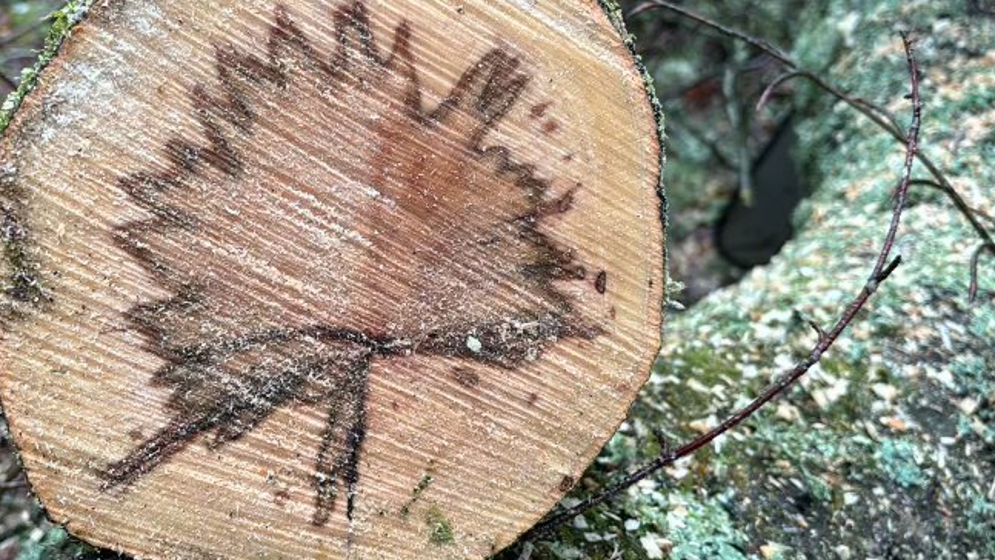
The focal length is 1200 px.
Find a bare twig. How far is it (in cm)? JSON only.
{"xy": [818, 348], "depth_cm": 55.7}
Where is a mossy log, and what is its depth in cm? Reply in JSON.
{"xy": [326, 240], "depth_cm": 46.1}
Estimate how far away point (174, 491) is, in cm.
45.5
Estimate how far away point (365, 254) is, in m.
0.465
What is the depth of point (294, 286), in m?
0.460
